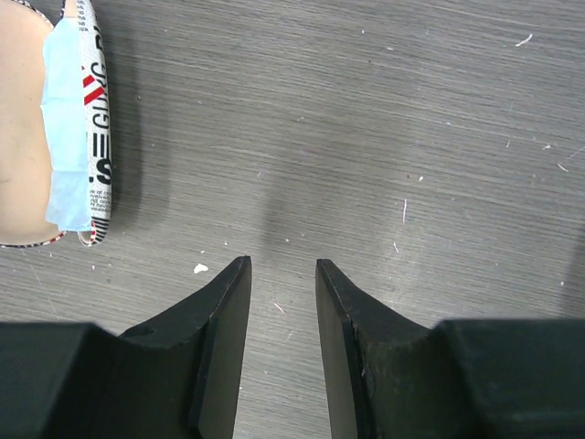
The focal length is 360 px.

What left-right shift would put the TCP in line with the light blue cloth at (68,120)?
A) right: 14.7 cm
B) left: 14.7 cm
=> B
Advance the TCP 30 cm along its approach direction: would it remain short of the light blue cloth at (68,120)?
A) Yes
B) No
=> B
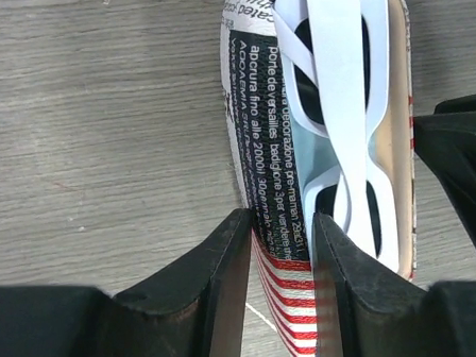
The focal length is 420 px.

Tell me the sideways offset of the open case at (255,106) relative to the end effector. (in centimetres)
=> Left: 0.8 cm.
